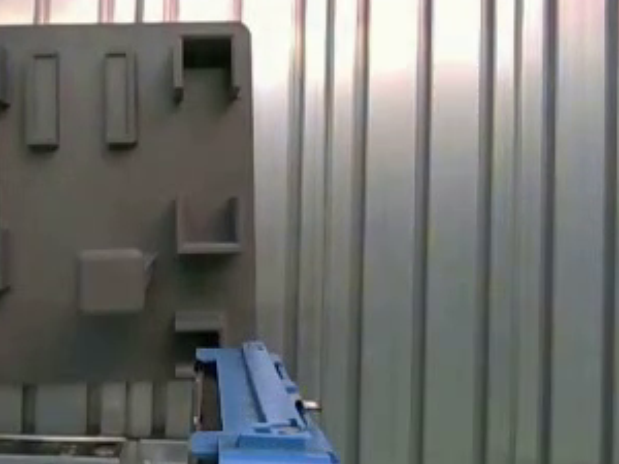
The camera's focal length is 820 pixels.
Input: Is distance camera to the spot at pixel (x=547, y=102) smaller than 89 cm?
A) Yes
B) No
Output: A) Yes
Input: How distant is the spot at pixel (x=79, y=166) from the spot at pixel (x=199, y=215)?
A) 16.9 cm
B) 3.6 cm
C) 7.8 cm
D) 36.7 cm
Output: C) 7.8 cm
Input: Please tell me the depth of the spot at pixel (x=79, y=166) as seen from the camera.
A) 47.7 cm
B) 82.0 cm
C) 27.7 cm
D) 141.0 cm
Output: A) 47.7 cm
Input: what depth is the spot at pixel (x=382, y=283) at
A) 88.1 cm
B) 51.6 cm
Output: B) 51.6 cm
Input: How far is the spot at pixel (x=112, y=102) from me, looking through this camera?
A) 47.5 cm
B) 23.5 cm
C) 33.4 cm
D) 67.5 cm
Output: A) 47.5 cm
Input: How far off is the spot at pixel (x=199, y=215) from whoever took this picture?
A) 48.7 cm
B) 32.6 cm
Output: A) 48.7 cm
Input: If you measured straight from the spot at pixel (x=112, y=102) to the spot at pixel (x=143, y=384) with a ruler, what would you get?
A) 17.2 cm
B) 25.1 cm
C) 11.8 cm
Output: A) 17.2 cm
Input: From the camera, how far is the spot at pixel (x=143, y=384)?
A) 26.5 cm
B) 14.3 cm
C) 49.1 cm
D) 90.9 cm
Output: C) 49.1 cm
